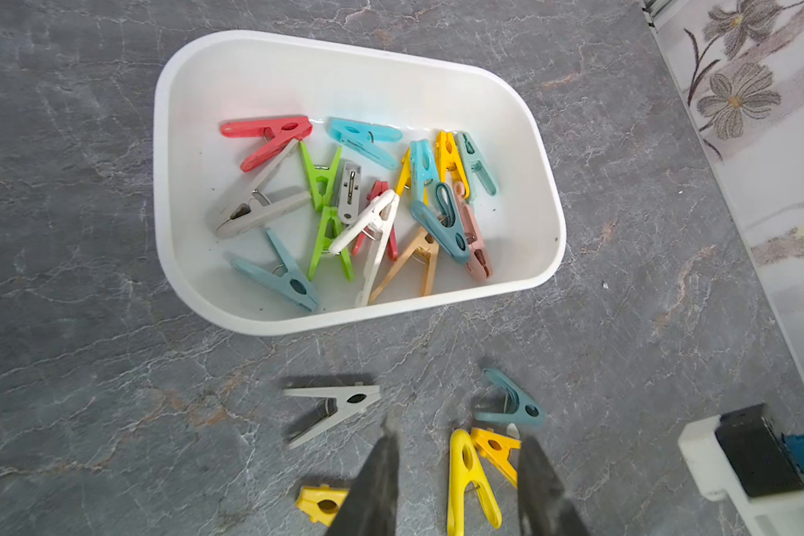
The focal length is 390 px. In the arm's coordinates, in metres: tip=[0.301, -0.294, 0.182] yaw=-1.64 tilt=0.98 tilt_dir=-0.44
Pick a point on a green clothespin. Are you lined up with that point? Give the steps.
Green clothespin: at (330, 228)
Spot straight below the gripper: (322, 432)
Gap right in the image ≈ -0.009 m, after correcting for the viewing angle (in raw pixels, the point is right of the landing spot)
Gap up in the image ≈ 0.118 m
Image right, in the arm's axes = (cos(yaw), sin(yaw)) = (cos(-1.64), sin(-1.64)) = (-0.069, -0.998)
Image up, in the arm's axes = (-sin(yaw), cos(yaw)) = (0.998, -0.069)
Move = gap right × image right + gap up × image up = -0.009 × (-0.069, -0.998) + 0.118 × (0.998, -0.069) = (0.118, 0.001) m
Target = tip + move = (0.301, -0.294) + (0.118, 0.001) = (0.419, -0.293) m
Length of the move = √(0.118² + 0.001²) = 0.118 m
Lined up (within 0.02 m)? 0.118 ≥ 0.02, so no
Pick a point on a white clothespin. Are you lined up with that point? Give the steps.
White clothespin: at (358, 397)
Spot straight below the gripper: (322, 432)
Gap right in the image ≈ 0.020 m
Gap up in the image ≈ 0.018 m
Image right, in the arm's axes = (cos(yaw), sin(yaw)) = (cos(-1.64), sin(-1.64)) = (-0.069, -0.998)
Image up, in the arm's axes = (-sin(yaw), cos(yaw)) = (0.998, -0.069)
Move = gap right × image right + gap up × image up = 0.020 × (-0.069, -0.998) + 0.018 × (0.998, -0.069) = (0.017, -0.021) m
Target = tip + move = (0.301, -0.294) + (0.017, -0.021) = (0.318, -0.315) m
Length of the move = √(0.017² + (-0.021)²) = 0.027 m
Lined up (within 0.02 m)? 0.027 ≥ 0.02, so no
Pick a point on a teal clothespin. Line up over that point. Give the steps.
Teal clothespin: at (525, 413)
Spot straight below the gripper: (322, 432)
Gap right in the image ≈ 0.139 m
Gap up in the image ≈ 0.010 m
Image right, in the arm's axes = (cos(yaw), sin(yaw)) = (cos(-1.64), sin(-1.64)) = (-0.069, -0.998)
Image up, in the arm's axes = (-sin(yaw), cos(yaw)) = (0.998, -0.069)
Move = gap right × image right + gap up × image up = 0.139 × (-0.069, -0.998) + 0.010 × (0.998, -0.069) = (0.000, -0.139) m
Target = tip + move = (0.301, -0.294) + (0.000, -0.139) = (0.301, -0.433) m
Length of the move = √(0.000² + (-0.139)²) = 0.139 m
Lined up already (within 0.02 m)? 0.139 ≥ 0.02, so no
